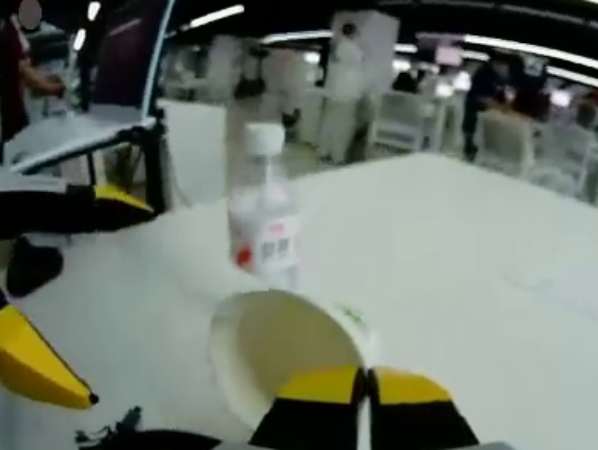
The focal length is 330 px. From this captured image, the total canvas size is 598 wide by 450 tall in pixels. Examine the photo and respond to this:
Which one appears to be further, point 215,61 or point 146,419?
point 215,61

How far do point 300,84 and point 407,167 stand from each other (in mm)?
4386

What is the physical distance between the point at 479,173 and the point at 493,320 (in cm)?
65.6

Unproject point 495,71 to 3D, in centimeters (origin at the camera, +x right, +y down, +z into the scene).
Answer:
(155.2, -127.9, 211.3)

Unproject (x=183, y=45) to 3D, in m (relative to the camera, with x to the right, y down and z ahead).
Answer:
(-2.053, -2.909, 4.624)

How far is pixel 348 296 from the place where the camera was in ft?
1.12

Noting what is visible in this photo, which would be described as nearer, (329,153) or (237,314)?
(237,314)

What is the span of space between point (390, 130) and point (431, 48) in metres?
1.17

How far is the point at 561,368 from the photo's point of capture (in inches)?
8.46

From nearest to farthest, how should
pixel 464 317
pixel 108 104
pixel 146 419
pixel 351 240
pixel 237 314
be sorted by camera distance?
pixel 237 314
pixel 146 419
pixel 464 317
pixel 351 240
pixel 108 104

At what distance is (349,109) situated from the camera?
3359 mm

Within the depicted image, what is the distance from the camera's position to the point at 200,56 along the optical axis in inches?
181.84

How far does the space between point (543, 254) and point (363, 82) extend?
3.23 meters

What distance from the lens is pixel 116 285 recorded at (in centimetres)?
34.1

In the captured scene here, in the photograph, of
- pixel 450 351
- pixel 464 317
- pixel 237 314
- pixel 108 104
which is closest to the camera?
pixel 237 314

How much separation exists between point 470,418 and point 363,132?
3564 millimetres

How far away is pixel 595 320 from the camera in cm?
26.3

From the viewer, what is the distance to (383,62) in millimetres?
4434

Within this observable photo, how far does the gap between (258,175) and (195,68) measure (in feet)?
17.48

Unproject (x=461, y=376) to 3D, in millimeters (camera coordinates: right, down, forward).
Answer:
(133, 132, 233)

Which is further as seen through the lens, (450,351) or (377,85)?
(377,85)

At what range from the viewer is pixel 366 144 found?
3.48 metres

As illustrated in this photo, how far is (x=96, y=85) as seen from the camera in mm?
596
